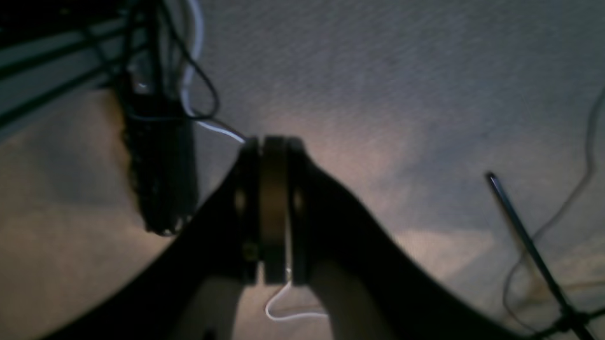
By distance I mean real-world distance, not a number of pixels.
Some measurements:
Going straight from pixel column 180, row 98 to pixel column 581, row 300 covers one hundred twelve centimetres.
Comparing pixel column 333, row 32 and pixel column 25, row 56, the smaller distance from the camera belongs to pixel column 25, row 56.
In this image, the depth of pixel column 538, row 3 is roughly fifty-eight centimetres.
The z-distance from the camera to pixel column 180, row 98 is fifty-nine centimetres.
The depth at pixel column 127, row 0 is forty-six centimetres.
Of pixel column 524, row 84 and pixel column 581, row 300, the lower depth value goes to pixel column 524, row 84.
